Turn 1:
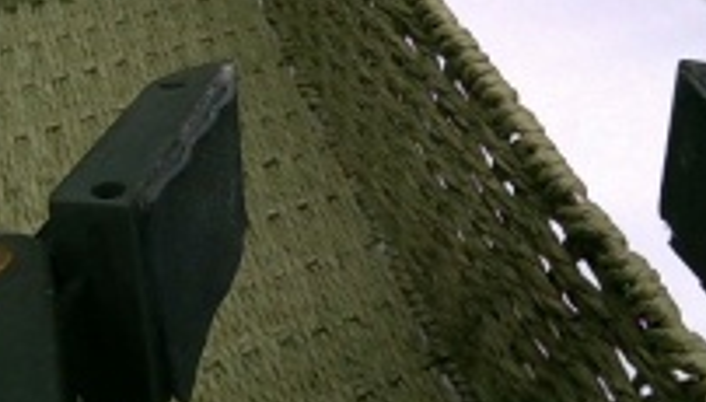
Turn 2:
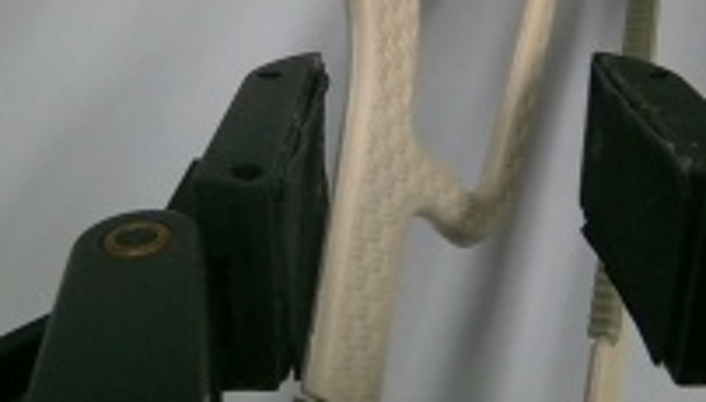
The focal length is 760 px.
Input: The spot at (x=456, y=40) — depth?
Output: 18.4 cm.
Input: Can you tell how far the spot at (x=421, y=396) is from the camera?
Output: 16.5 cm.
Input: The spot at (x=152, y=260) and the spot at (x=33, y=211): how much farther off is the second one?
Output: 7.8 cm.
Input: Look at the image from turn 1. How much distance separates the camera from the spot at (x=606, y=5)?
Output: 36.0 cm.
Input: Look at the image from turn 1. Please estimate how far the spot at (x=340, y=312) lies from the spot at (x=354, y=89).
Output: 7.4 cm.
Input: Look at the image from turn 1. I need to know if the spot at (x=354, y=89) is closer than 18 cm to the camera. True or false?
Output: False.
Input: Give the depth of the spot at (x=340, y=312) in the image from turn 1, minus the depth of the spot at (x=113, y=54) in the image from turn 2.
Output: 9.7 cm.
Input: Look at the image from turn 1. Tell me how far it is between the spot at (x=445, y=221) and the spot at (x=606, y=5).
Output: 20.8 cm.
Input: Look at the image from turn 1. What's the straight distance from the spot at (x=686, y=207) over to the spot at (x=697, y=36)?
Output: 28.5 cm.
